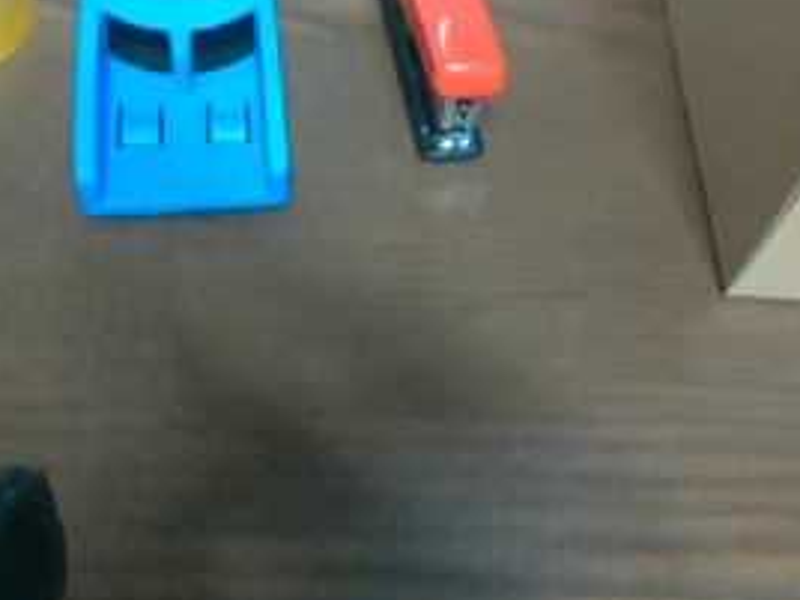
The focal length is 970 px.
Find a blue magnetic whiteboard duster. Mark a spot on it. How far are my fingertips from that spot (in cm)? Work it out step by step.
Where the fingertips would meet: pixel (490, 523), depth ≈ 9.5 cm
Blue magnetic whiteboard duster: pixel (177, 55), depth ≈ 26.0 cm
Ahead = object depth − fingertip depth = 26.0 − 9.5 = 16.5 cm
Right of the fingertips ≈ -8.6 cm
Down from the fingertips ≈ -6.7 cm
Total distance = √(ahead² + right² + down²) = √(16.5² + (-8.6)² + (-6.7)²) = 19.8 cm
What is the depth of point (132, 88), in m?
0.26
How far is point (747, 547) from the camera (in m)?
0.22
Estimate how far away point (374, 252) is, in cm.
25.6
